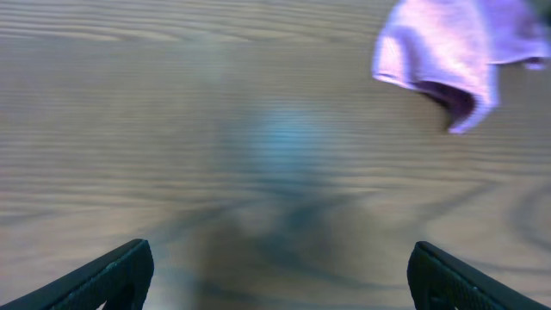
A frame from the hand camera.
[INFO] the cloth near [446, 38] fingertip range (inches): 12
